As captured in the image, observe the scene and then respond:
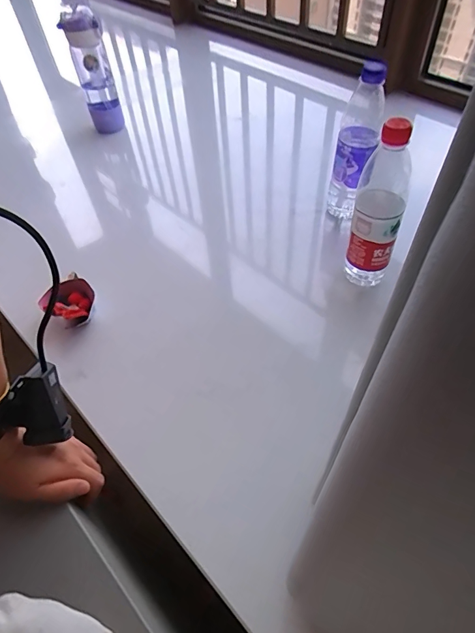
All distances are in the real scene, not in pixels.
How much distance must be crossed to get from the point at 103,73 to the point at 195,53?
0.710 meters

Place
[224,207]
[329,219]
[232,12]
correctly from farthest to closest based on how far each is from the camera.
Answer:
1. [224,207]
2. [232,12]
3. [329,219]

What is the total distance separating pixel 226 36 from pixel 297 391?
1.578 metres

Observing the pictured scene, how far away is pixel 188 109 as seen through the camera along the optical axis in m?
1.603

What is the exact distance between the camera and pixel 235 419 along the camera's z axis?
7.005 ft

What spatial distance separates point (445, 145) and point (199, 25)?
860 millimetres

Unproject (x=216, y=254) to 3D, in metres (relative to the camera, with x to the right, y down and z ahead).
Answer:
(-0.107, -0.332, 2.156)

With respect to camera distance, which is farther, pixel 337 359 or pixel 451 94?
pixel 337 359

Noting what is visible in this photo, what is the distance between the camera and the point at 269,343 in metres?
2.291

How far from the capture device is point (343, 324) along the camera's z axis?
1781mm

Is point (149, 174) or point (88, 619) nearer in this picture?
point (88, 619)

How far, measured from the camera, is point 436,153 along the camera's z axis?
1025 mm

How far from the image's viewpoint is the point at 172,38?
4.599 ft

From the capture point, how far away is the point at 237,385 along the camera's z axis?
235.9 cm

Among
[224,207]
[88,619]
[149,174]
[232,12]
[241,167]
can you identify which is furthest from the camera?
[149,174]

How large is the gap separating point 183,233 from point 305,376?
106.3 cm

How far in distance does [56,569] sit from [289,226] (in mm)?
1423

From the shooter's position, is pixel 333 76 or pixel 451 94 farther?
pixel 333 76

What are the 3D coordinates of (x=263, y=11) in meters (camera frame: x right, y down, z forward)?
(0.074, -0.821, 1.081)

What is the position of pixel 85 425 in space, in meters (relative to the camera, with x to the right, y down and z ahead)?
(-0.176, 0.129, 0.466)

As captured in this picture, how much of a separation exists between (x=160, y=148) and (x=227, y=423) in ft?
4.714

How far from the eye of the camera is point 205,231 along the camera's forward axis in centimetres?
206.8

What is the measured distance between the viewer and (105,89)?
2.674 feet
